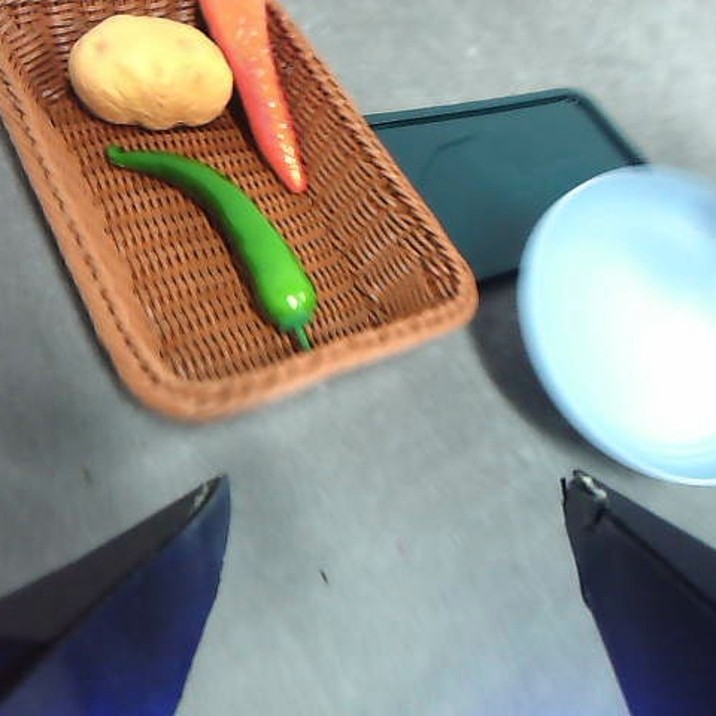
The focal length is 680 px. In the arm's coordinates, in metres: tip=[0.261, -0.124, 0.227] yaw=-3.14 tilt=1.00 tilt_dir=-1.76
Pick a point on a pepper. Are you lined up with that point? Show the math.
Pepper: pixel (234, 227)
Spot straight below the gripper: (268, 690)
Gap right in the picture ≈ -0.049 m
Gap up in the picture ≈ 0.224 m
Picture right, in the arm's axes = (cos(yaw), sin(yaw)) = (cos(-3.14), sin(-3.14)) = (-1.000, -0.002)
Picture up, in the arm's axes = (-sin(yaw), cos(yaw)) = (0.002, -1.000)
Move = gap right × picture right + gap up × picture up = -0.049 × (-1.000, -0.002) + 0.224 × (0.002, -1.000) = (0.049, -0.224) m
Target = tip + move = (0.261, -0.124) + (0.049, -0.224) = (0.310, -0.348) m
Length of the move = √(0.049² + (-0.224)²) = 0.229 m
Lined up (within 0.02 m)? 0.229 ≥ 0.02, so no
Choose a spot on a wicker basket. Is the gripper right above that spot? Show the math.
Wicker basket: pixel (136, 343)
Spot straight below the gripper: (268, 690)
Gap right in the picture ≈ -0.079 m
Gap up in the picture ≈ 0.121 m
Picture right, in the arm's axes = (cos(yaw), sin(yaw)) = (cos(-3.14), sin(-3.14)) = (-1.000, -0.002)
Picture up, in the arm's axes = (-sin(yaw), cos(yaw)) = (0.002, -1.000)
Move = gap right × picture right + gap up × picture up = -0.079 × (-1.000, -0.002) + 0.121 × (0.002, -1.000) = (0.079, -0.121) m
Target = tip + move = (0.261, -0.124) + (0.079, -0.121) = (0.340, -0.245) m
Length of the move = √(0.079² + (-0.121)²) = 0.145 m
Lined up (within 0.02 m)? 0.145 ≥ 0.02, so no
